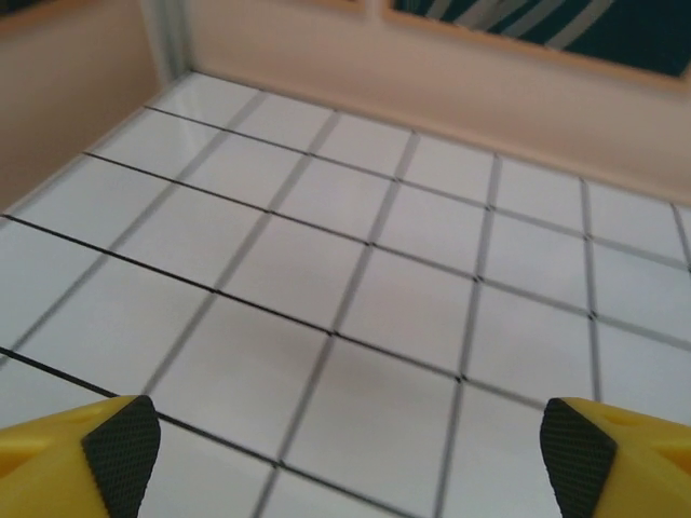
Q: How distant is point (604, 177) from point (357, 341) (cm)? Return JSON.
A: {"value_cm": 37.7}
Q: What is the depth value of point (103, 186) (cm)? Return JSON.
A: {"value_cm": 40.5}
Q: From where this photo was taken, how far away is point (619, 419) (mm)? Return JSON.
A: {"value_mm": 78}
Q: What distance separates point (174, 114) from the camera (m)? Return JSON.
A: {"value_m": 0.494}
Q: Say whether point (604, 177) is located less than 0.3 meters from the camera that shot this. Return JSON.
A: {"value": false}
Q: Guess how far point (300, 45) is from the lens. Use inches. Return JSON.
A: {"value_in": 20.8}
